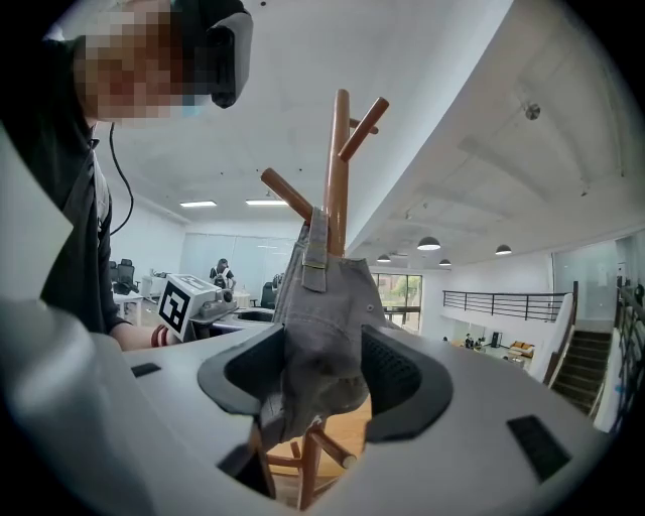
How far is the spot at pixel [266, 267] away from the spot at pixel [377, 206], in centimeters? 309.7 cm
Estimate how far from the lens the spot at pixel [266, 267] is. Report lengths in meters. 3.801 m
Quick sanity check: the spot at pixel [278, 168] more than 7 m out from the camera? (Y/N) N
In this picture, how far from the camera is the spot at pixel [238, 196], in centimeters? 383.5 cm
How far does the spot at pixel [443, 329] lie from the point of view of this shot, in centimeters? 611.8 cm
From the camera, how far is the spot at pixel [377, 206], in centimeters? 174.2 cm
